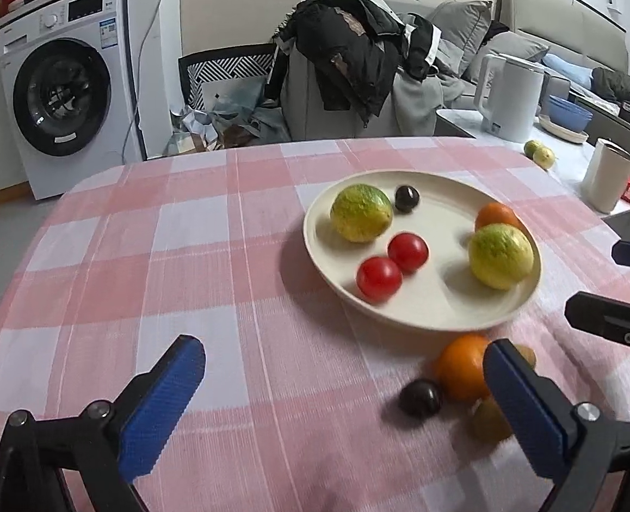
Seen from the camera, of the point at (440, 422) and the point at (216, 268) the further one is the point at (216, 268).
Seen from the camera, of the point at (477, 259) and the point at (93, 163) the further one is the point at (93, 163).
The segment joining the point at (440, 422) and the point at (216, 268) has a length of 20.7 cm.
Seen from the camera, the point at (134, 62) lies at a depth of 104.2 cm.
Measured point to point, the point at (128, 115) and the point at (134, 62) are 22.2 cm apart.
The image puts the point at (93, 124) at a depth of 107.2 cm.
The image puts the point at (128, 115) at a depth of 113.6 cm.
Going straight from the point at (477, 259) to the point at (93, 124) covers 143.7 cm.
